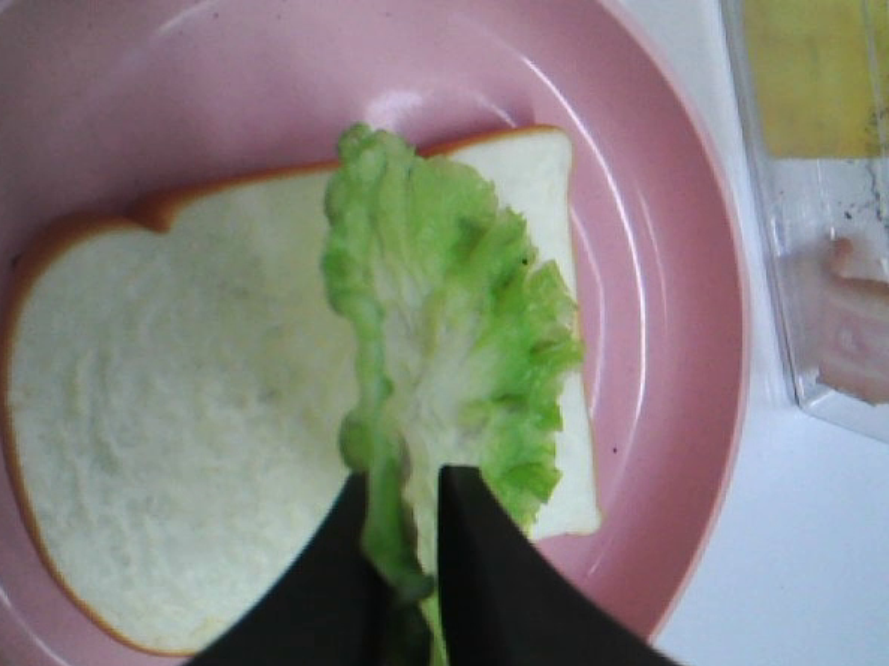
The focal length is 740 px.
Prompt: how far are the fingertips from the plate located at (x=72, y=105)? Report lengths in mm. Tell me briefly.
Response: Looks like 99 millimeters.

